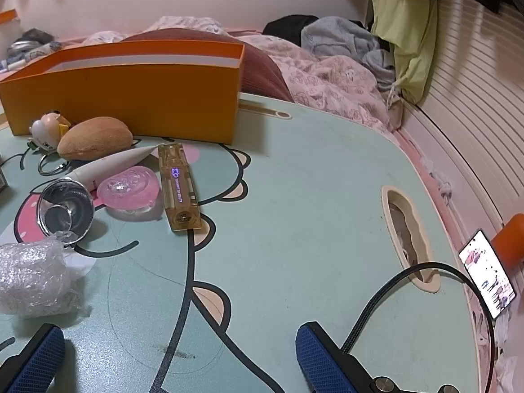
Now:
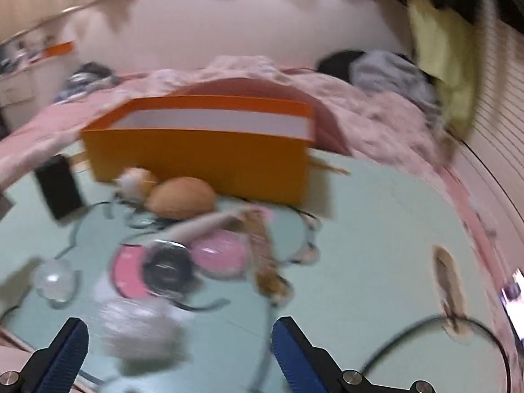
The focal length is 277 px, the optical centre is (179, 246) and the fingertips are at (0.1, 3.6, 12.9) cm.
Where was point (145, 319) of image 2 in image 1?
[32, 264]
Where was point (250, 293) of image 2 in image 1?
[166, 234]
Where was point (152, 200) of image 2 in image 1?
[60, 143]
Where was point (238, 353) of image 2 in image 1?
[150, 304]
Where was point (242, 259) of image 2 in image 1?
[156, 196]
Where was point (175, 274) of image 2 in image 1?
[74, 215]
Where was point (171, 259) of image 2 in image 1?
[71, 198]
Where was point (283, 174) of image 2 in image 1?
[212, 109]
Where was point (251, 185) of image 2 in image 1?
[175, 123]
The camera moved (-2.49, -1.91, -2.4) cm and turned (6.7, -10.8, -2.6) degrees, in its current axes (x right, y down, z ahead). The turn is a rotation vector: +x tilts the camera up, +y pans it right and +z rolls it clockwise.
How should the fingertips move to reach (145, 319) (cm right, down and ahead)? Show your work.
Match in image 1: (32, 264)
Lens distortion: too large to triangulate
Depth by eye ≈ 13.9 cm
Right of the camera = (x - centre x) · depth / focal length = (145 - 179) · 13.9 / 277 = -1.7 cm
Down from the camera = (y - centre y) · depth / focal length = (319 - 246) · 13.9 / 277 = 3.7 cm
From the fingertips = (right, down, depth) - fingertips = (-1.7, 3.7, 13.9) - (0.1, 3.6, 12.9) = (-1.8, 0.1, 1.0) cm
Between the fingers? maybe
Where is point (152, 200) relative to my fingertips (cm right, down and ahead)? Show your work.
Match in image 1: (60, 143)
Lens distortion: too large to triangulate
Depth by eye ≈ 22.6 cm
Right of the camera = (x - centre x) · depth / focal length = (152 - 179) · 22.6 / 277 = -2.2 cm
Down from the camera = (y - centre y) · depth / focal length = (200 - 246) · 22.6 / 277 = -3.8 cm
From the fingertips = (right, down, depth) - fingertips = (-2.2, -3.8, 22.6) - (0.1, 3.6, 12.9) = (-2.3, -7.4, 9.7) cm
Between the fingers? no
